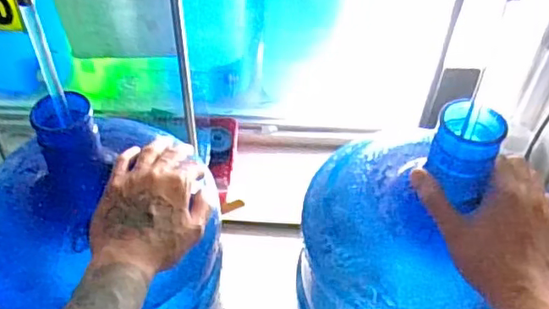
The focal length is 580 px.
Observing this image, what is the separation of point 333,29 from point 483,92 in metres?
0.290

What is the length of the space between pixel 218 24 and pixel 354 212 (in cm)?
59.6

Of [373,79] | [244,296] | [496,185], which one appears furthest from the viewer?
[373,79]

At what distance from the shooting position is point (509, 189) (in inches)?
19.33

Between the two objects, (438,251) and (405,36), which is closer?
(438,251)

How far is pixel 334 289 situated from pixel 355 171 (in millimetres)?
116

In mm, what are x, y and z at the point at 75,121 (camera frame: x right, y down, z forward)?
(-173, -29, 491)

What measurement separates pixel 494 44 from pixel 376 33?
196 millimetres

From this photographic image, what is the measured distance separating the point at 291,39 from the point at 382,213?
0.565 m

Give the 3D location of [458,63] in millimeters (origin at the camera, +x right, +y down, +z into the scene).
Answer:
(322, -162, 1055)

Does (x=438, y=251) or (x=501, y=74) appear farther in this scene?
(x=501, y=74)

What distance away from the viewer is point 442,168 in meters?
0.504

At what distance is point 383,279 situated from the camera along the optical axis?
544 millimetres

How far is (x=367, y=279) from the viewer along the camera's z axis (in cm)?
54.9

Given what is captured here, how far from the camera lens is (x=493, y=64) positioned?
102.7 centimetres

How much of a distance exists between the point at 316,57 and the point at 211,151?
0.834ft

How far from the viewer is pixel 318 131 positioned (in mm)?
1123

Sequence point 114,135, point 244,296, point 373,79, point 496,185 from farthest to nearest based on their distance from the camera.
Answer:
point 373,79, point 244,296, point 114,135, point 496,185

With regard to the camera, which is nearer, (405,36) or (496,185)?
(496,185)

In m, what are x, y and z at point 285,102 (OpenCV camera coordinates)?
(0.019, -0.099, 1.116)

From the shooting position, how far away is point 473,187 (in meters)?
0.495

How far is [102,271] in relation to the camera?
439 millimetres

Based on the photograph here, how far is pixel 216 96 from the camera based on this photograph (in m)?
1.131
